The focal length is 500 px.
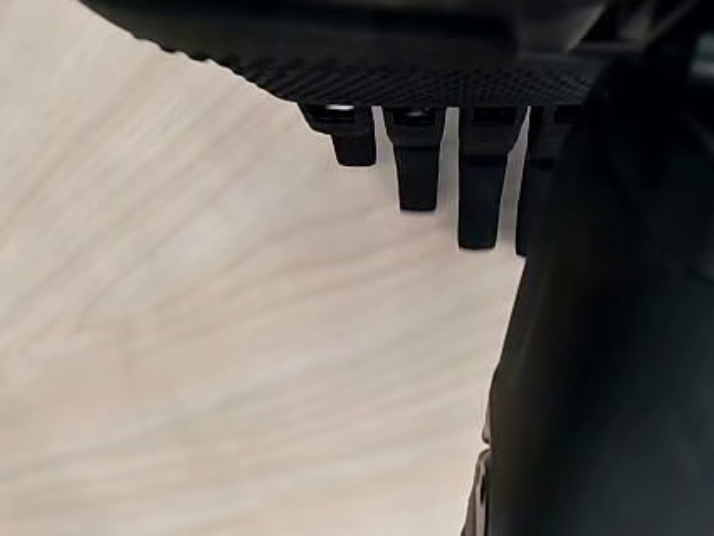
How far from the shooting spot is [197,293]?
30.1 cm

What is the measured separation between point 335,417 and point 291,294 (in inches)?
2.99

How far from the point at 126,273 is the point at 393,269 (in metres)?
0.170

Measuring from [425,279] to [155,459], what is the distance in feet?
0.861

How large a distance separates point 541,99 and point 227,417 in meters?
0.302

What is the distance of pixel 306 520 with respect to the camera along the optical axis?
0.340m

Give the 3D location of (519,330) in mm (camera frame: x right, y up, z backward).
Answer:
(21, -8, -63)

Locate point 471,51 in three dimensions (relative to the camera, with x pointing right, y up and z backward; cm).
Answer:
(1.3, 2.5, -5.7)

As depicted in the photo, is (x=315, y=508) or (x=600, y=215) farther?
(x=315, y=508)

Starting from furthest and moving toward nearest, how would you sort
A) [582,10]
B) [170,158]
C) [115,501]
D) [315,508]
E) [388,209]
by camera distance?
[115,501] > [315,508] > [170,158] > [388,209] > [582,10]

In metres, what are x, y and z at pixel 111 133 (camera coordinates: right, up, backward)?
(-0.122, 0.069, -0.281)

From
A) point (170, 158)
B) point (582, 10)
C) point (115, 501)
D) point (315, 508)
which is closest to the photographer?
point (582, 10)

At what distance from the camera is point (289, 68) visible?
0.236 ft

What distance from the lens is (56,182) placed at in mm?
314

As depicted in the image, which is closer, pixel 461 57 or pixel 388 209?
pixel 461 57

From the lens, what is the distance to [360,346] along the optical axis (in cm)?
26.3

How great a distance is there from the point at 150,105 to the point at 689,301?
268 millimetres

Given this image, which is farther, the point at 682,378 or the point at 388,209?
the point at 388,209

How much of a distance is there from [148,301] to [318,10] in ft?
0.974

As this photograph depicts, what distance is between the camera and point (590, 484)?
57 millimetres

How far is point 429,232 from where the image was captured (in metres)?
0.219

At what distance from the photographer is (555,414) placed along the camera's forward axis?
5.7 cm

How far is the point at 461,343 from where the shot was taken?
0.768ft
